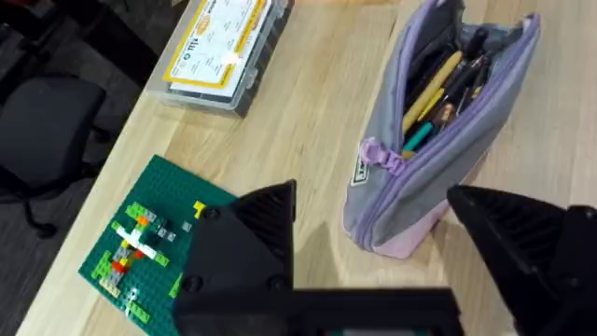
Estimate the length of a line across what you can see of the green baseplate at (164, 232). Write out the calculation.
Real size ≈ 15.9 cm
Endpoints: (123, 311), (194, 176)
Size in pixels = √((194 - 123)² + (311 - 176)²) = 153 px
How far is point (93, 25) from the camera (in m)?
1.254
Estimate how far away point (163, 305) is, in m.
0.342
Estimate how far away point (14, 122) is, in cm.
126.2
